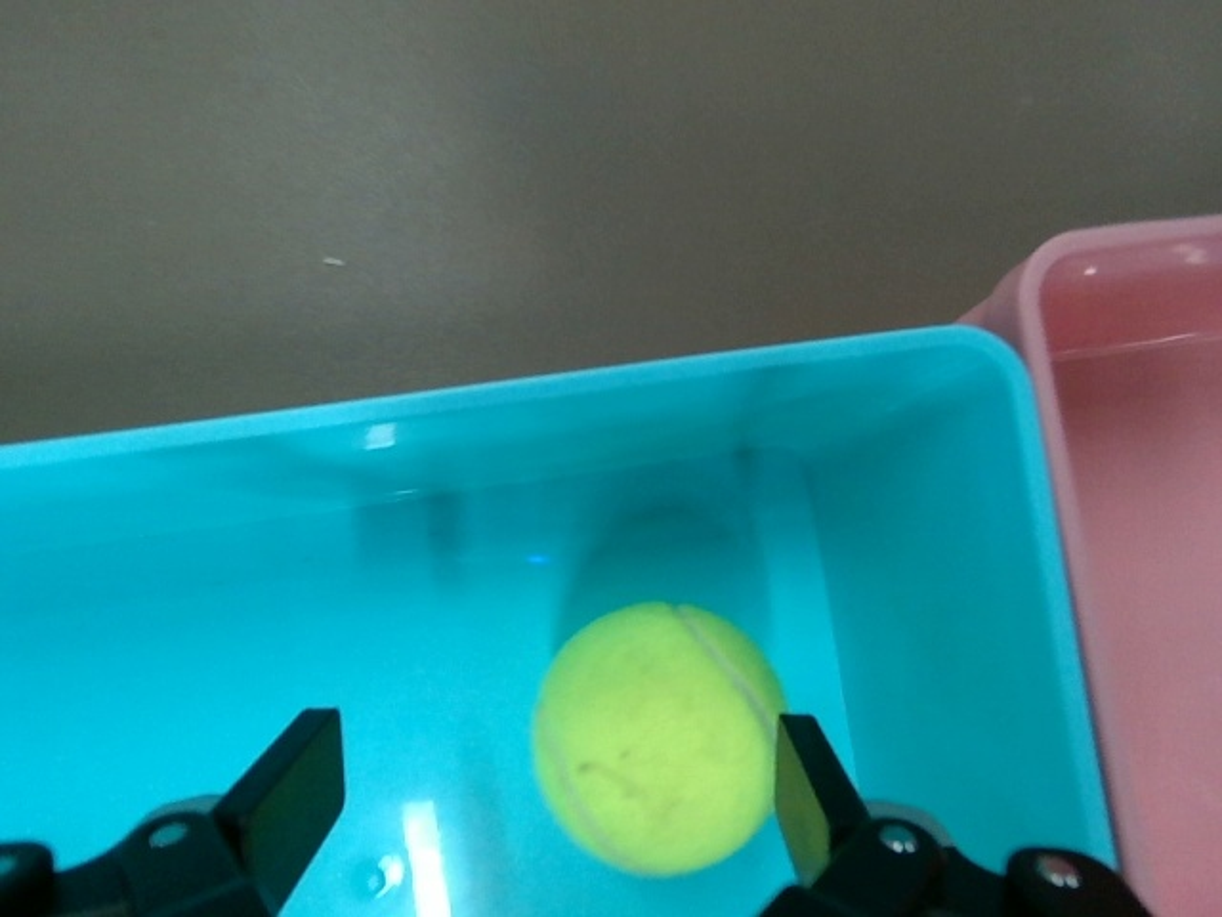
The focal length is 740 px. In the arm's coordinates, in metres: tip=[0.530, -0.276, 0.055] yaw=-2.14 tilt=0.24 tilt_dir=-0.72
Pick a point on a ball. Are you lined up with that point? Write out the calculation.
Ball: at (659, 738)
Going straight down, the gripper lands at: (567, 721)
Gap right in the image ≈ 0.020 m
Gap up in the image ≈ -0.002 m
Image right, in the arm's axes = (cos(yaw), sin(yaw)) = (cos(-2.14), sin(-2.14)) = (-0.539, -0.842)
Image up, in the arm's axes = (-sin(yaw), cos(yaw)) = (0.842, -0.539)
Move = gap right · image right + gap up · image up = 0.020 · (-0.539, -0.842) + (-0.002) · (0.842, -0.539) = (-0.012, -0.016) m
New position = tip + move = (0.530, -0.276) + (-0.012, -0.016) = (0.518, -0.292) m
Length of the move = √((-0.012)² + (-0.016)²) = 0.02000 m
Lined up (within 0.02 m)? 0.02000 ≥ 0.02, so no
